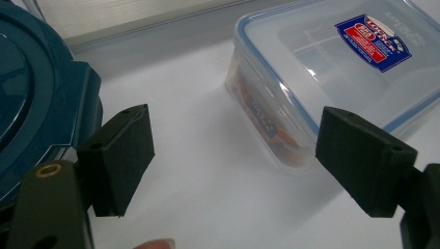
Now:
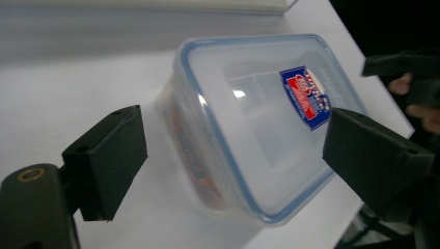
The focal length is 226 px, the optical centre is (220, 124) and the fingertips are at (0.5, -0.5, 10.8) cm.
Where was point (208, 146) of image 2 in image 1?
[274, 98]
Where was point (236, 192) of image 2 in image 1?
[307, 131]
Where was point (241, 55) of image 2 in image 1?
[293, 18]
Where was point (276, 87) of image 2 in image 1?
[334, 39]
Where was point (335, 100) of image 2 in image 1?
[411, 39]
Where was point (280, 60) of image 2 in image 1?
[335, 14]
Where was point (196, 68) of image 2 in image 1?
[253, 37]
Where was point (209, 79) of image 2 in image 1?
[266, 43]
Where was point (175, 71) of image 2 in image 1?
[236, 43]
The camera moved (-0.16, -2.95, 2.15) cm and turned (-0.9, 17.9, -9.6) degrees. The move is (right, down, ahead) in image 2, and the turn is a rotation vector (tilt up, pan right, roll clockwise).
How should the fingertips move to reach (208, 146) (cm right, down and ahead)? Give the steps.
Same point in image 1: (274, 98)
Lens distortion: small
Corrected for the turn = (274, 98) rotated by (0.9, -17.9, 9.6) degrees = (206, 98)
Disparity in y = 98 - 146 = -48 px
Pixels from centre = 98 - 124 = -26 px
Depth = (focal length * move down - pixels from centre * move ahead) / disparity = (226 * (-2.95) - (-26) * 2.15) / (-48) = (-666.7 - (-55.9)) / (-48) = -610.8 / (-48) = 12.7 cm
Right of the camera = (x - centre x) * depth / focal length = (208 - 220) * 12.7 / 226 = -0.7 cm
Down from the camera = (y - centre y) * depth / focal length = (146 - 124) * 12.7 / 226 = 1.2 cm
Offset = (right, down, depth) - fingertips = (-0.7, 1.2, 12.7) - (0.5, -0.5, 10.8) = (-1.2, 1.7, 1.9) cm
Would the fingertips close on that exact spot? no
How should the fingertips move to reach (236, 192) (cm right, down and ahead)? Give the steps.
Same point in image 1: (307, 131)
Lens distortion: small
Corrected for the turn = (307, 131) rotated by (0.9, -17.9, 9.6) degrees = (231, 135)
Disparity in y = 135 - 192 = -57 px
Pixels from centre = 135 - 124 = 11 px
Depth = (focal length * move down - pixels from centre * move ahead) / disparity = (226 * (-2.95) - 11 * 2.15) / (-57) = (-666.7 - 23.65) / (-57) = -690.35 / (-57) = 12.1 cm
Right of the camera = (x - centre x) * depth / focal length = (236 - 220) * 12.1 / 226 = 0.9 cm
Down from the camera = (y - centre y) * depth / focal length = (192 - 124) * 12.1 / 226 = 3.6 cm
Offset = (right, down, depth) - fingertips = (0.9, 3.6, 12.1) - (0.5, -0.5, 10.8) = (0.4, 4.1, 1.3) cm
Would the fingertips close on that exact spot? no
